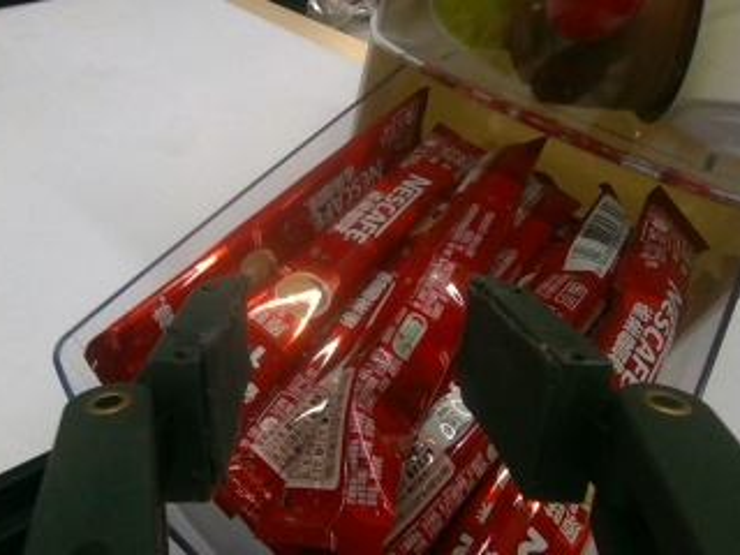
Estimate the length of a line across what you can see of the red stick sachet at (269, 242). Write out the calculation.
Real size ≈ 1.6 cm
Endpoints: (251, 219), (284, 261)
Size in the image = √((284 − 251)² + (261 − 219)²) = 53 px
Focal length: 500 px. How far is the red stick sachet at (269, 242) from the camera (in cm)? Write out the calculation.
Depth = focal length × real size ÷ size in the image = 500 × 1.6 ÷ 53 = 15.1 cm
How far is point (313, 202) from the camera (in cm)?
15.8
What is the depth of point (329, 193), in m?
0.162
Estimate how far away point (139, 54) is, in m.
0.352
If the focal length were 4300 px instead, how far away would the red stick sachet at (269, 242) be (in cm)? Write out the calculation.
Depth = focal length × real size ÷ size in the image = 4300 × 1.6 ÷ 53 = 129.8 cm
